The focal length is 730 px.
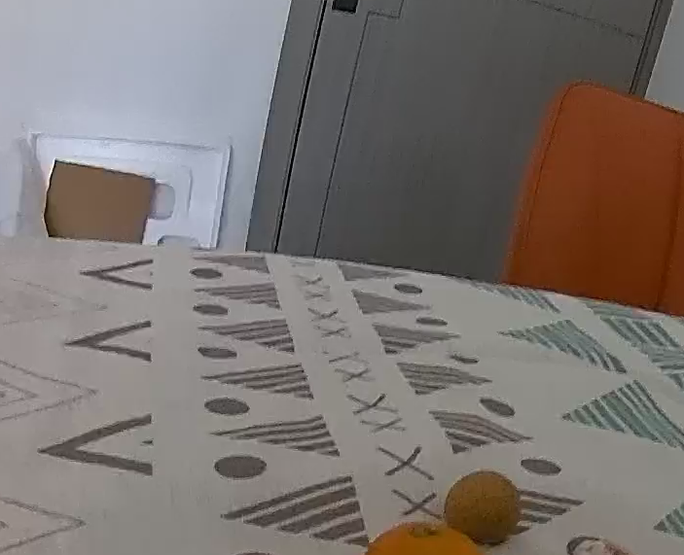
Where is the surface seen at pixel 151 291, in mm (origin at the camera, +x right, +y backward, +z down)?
(-104, -387, 5)

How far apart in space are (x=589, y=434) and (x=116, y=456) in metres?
0.21

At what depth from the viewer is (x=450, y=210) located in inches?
68.57

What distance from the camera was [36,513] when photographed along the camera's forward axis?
211mm

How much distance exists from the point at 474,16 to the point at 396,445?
4.889ft

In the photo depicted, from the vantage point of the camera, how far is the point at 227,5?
4.959 feet

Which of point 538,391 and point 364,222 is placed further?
point 364,222

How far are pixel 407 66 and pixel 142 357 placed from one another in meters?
1.41

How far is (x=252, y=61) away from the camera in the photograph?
1.56 m

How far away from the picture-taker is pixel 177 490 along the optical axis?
235 mm

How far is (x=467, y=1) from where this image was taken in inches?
61.75

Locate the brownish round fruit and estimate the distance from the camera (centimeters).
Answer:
(483, 505), 23.7 centimeters

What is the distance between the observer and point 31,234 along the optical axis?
57.51 inches

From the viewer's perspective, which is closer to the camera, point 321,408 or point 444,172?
point 321,408

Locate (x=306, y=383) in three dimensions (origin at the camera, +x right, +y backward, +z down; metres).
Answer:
(-0.016, -0.323, 0.047)

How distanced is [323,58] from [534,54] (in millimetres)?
496

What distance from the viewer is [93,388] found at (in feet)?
0.94

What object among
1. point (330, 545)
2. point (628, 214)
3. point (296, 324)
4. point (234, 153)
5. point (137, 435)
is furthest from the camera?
point (234, 153)
